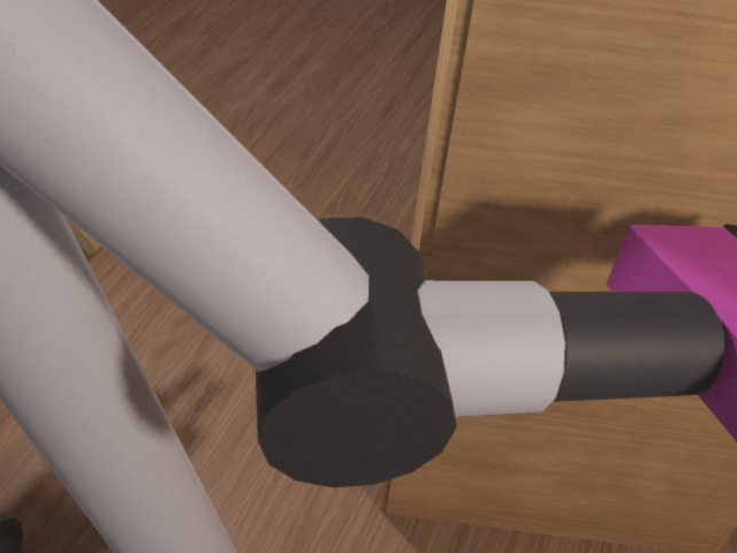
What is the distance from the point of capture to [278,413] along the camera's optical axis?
257 mm

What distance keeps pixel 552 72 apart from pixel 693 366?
16.8 cm

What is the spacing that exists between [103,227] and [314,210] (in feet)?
2.475

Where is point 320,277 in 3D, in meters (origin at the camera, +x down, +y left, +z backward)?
(0.000, 0.014, -0.255)

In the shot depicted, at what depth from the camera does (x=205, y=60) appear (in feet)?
3.886

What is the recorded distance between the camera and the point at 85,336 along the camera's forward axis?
0.949ft

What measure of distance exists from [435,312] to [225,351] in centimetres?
56.8

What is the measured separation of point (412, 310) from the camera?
0.900ft

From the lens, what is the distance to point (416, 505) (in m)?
0.700

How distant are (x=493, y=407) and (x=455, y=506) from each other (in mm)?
426

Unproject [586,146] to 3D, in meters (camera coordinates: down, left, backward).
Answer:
(-0.067, -0.113, -0.440)

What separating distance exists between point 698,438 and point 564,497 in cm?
12.1

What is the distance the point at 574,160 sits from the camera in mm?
447

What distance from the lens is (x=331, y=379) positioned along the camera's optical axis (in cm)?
24.8

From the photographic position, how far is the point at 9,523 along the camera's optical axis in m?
0.564

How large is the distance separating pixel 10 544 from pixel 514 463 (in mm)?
355

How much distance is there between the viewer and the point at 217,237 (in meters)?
0.233

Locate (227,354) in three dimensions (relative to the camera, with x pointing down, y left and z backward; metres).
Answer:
(0.074, 0.134, -0.822)
